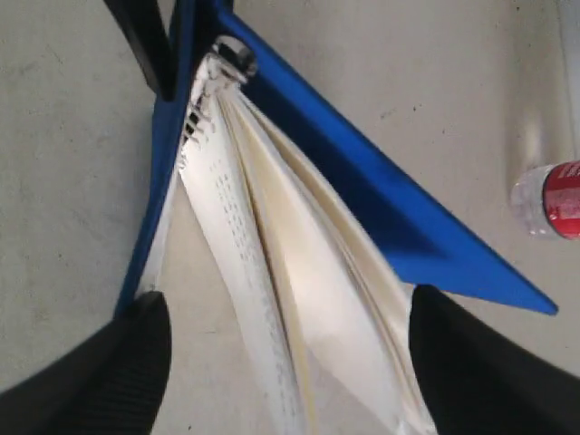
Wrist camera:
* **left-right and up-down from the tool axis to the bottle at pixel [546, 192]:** 21.3 cm to the right / 5.1 cm down.
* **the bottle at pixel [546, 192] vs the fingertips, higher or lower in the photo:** Higher.
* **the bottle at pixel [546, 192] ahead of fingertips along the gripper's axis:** 24.1 cm.
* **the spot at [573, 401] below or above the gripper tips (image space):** Below.
